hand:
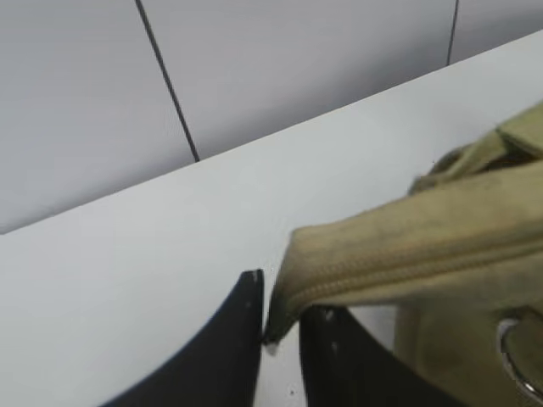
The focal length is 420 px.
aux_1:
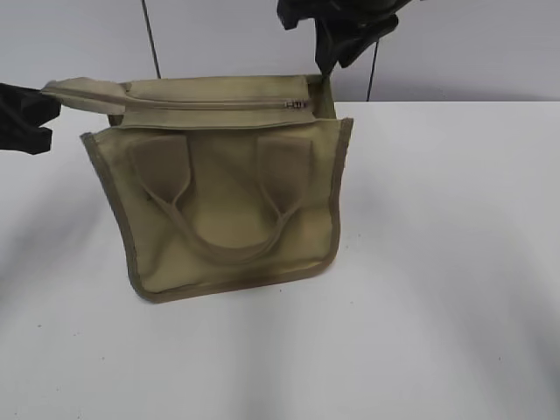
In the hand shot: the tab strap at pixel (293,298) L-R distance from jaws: 0.3cm to the right.
